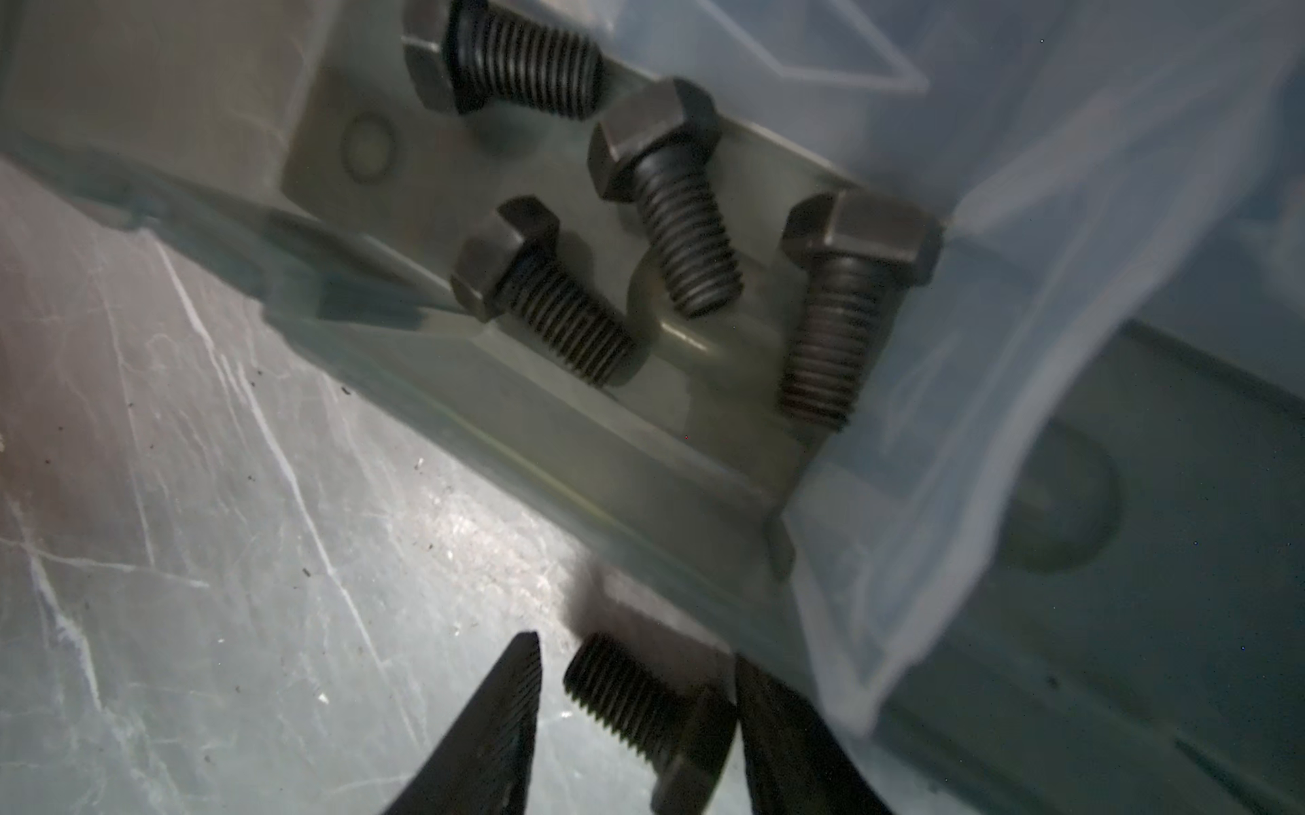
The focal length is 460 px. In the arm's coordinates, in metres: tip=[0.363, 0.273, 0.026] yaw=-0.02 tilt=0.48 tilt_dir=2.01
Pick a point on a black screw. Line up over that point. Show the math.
Black screw: at (677, 728)
Where the gripper would land: (635, 648)
Offset right in the picture ≈ 0.010 m
Offset up in the picture ≈ -0.008 m
Picture right, in the arm's axes = (cos(yaw), sin(yaw)) = (cos(-0.02), sin(-0.02)) = (1.000, -0.020)
Picture up, in the arm's axes = (-sin(yaw), cos(yaw)) = (0.020, 1.000)
Move = offset right * picture right + offset up * picture up = 0.010 * (1.000, -0.020) + (-0.008) * (0.020, 1.000) = (0.010, -0.008) m
Target = tip + move = (0.363, 0.273) + (0.010, -0.008) = (0.373, 0.265) m
Length of the move = sqrt(0.010^2 + (-0.008)^2) = 0.013 m
Lined up before moving (within 0.02 m)? 0.013 < 0.02, so yes
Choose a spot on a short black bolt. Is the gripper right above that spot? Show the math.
Short black bolt: at (478, 55)
Where the gripper would land: (635, 648)
Offset right in the picture ≈ -0.027 m
Offset up in the picture ≈ 0.109 m
Picture right, in the arm's axes = (cos(yaw), sin(yaw)) = (cos(-0.02), sin(-0.02)) = (1.000, -0.020)
Picture up, in the arm's axes = (-sin(yaw), cos(yaw)) = (0.020, 1.000)
Move = offset right * picture right + offset up * picture up = -0.027 * (1.000, -0.020) + 0.109 * (0.020, 1.000) = (-0.025, 0.110) m
Target = tip + move = (0.363, 0.273) + (-0.025, 0.110) = (0.338, 0.383) m
Length of the move = sqrt((-0.025)^2 + 0.110^2) = 0.113 m
Lined up (within 0.02 m)? 0.113 >= 0.02, so no
